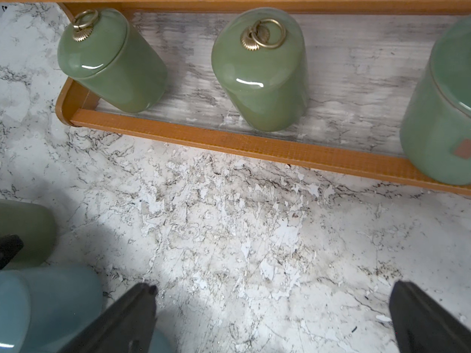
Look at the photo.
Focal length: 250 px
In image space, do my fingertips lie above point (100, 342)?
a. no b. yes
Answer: b.
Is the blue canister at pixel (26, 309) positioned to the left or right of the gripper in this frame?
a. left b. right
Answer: a.
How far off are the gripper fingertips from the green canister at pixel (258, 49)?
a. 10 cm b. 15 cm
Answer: b.
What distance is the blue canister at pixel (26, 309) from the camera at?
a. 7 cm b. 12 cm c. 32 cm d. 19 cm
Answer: d.
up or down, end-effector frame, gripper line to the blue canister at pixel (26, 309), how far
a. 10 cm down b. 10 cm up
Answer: a.
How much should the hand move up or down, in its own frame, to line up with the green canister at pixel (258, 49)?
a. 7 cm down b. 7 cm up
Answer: b.
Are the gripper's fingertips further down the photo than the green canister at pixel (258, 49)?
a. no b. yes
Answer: b.
